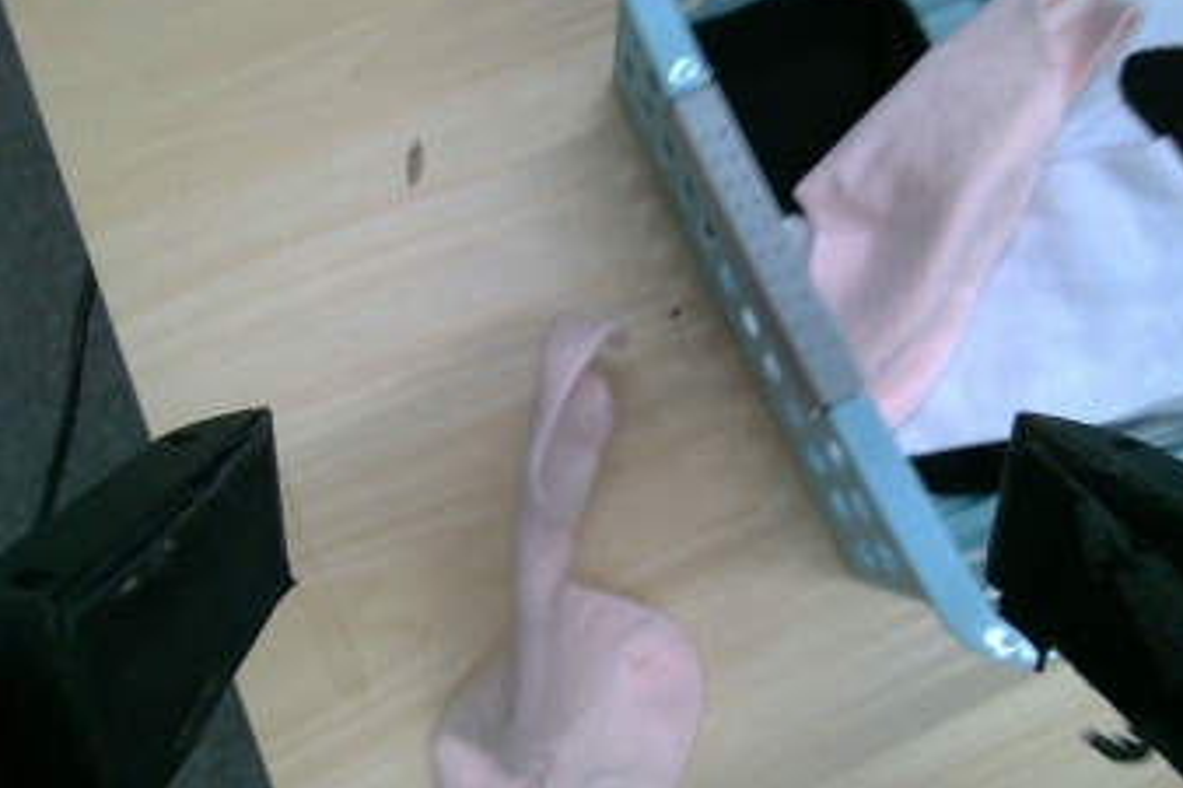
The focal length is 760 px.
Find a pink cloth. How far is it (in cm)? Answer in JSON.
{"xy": [911, 197], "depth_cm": 22.0}
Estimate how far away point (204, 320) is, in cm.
24.8
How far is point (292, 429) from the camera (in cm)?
24.4
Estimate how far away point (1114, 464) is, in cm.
7.5
